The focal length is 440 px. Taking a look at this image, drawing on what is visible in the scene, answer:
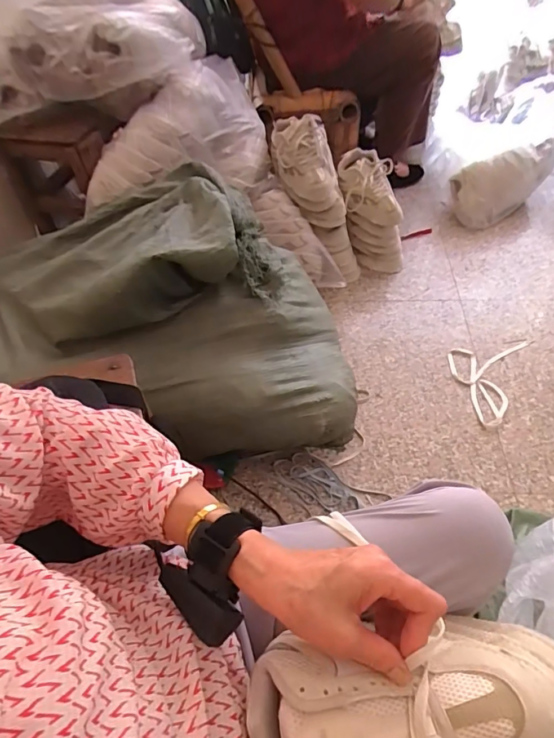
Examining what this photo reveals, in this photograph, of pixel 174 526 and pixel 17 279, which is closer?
pixel 174 526

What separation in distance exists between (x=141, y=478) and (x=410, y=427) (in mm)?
801

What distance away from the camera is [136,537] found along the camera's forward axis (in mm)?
361

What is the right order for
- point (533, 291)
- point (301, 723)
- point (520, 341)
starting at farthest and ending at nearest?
point (533, 291) > point (520, 341) > point (301, 723)

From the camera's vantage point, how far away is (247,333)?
2.705 ft

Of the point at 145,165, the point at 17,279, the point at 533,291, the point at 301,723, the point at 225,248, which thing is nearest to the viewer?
the point at 301,723

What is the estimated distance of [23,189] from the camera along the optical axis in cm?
111.3

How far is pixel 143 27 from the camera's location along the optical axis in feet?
2.859

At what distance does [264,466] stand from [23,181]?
860mm

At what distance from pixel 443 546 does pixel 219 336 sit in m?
0.554

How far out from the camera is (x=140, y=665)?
286mm

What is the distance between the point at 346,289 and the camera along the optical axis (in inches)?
51.53

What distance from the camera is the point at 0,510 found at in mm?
292

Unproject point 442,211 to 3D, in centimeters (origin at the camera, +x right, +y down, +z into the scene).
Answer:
(57.4, -53.3, 160.1)

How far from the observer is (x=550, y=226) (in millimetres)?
1493

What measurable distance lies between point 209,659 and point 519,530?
74.8 centimetres

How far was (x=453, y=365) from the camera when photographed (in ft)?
3.686

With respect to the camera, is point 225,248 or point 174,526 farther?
point 225,248

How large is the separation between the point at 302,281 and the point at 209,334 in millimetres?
262

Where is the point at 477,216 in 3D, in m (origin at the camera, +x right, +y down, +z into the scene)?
(0.649, -0.483, 1.496)

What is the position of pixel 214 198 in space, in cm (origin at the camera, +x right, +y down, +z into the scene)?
(-9.6, -26.0, 73.0)

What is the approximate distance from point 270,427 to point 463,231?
108.0 centimetres

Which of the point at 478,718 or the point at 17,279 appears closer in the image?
the point at 478,718
